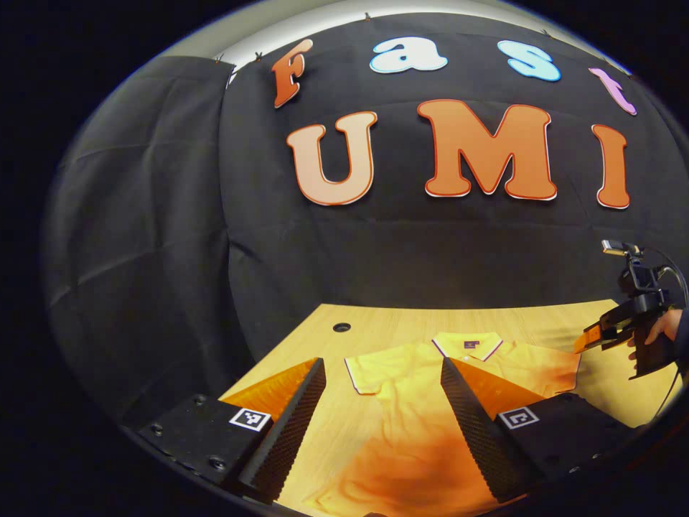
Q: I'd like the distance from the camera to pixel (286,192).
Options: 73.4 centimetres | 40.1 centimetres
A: 73.4 centimetres
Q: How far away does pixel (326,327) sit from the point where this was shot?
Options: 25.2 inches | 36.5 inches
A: 25.2 inches
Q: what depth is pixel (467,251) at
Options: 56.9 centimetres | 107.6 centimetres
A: 56.9 centimetres
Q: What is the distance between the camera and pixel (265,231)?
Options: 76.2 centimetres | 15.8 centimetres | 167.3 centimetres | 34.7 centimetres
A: 76.2 centimetres
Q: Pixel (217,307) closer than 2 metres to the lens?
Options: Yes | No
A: Yes
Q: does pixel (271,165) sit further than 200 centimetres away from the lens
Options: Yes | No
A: No
